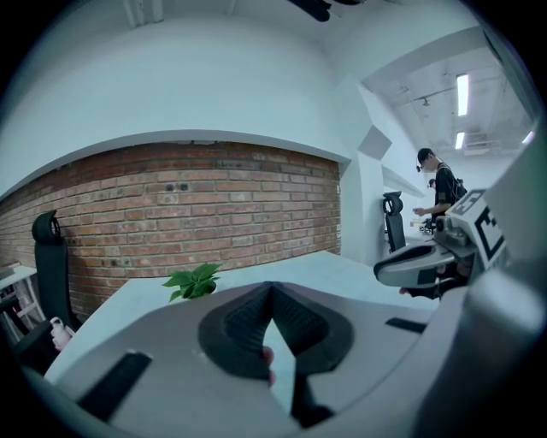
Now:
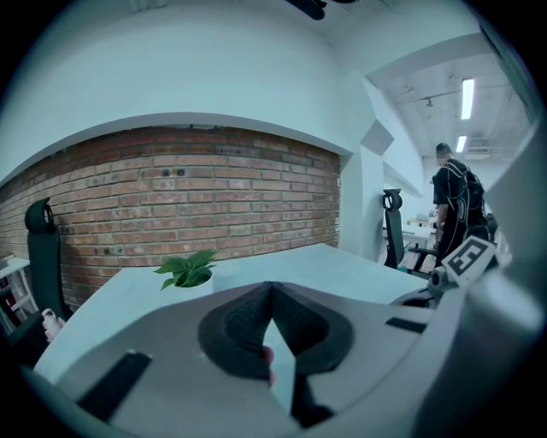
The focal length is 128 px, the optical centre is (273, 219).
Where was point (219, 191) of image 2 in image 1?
[221, 204]
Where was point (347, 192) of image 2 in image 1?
[347, 199]
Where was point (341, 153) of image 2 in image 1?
[339, 161]
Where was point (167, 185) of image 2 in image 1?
[172, 199]
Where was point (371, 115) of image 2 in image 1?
[367, 121]
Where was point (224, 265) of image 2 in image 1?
[227, 276]
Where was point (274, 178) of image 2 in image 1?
[274, 189]
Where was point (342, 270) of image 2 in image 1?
[343, 278]
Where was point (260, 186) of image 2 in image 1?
[260, 197]
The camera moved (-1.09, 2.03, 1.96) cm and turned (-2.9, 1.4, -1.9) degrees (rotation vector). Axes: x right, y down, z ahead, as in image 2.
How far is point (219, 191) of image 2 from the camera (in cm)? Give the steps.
Same point in image 1: (221, 204)
Lens distortion: small
With the camera's turn undone = (221, 204) rotated by (2.9, -1.4, 1.9) degrees = (218, 195)
Shift in y = 195 - 191 = 4 px, too small to triangulate
Estimated depth ≈ 59.1 cm
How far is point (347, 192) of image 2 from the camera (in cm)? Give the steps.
Same point in image 1: (347, 199)
Lens distortion: too large to triangulate
Estimated depth ≈ 89.7 cm
